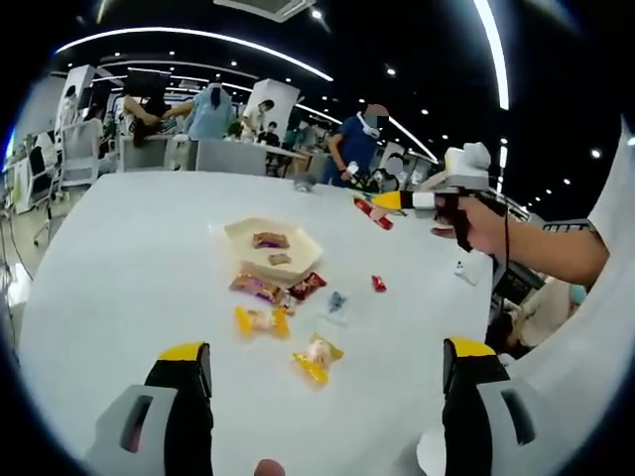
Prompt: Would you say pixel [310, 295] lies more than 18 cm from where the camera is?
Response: yes

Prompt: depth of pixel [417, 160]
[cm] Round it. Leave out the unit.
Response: 540

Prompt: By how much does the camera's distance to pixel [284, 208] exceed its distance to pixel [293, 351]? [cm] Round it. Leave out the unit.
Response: 47

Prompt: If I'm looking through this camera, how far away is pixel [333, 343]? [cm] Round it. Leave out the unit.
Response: 29

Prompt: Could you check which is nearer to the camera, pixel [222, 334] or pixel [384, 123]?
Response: pixel [222, 334]

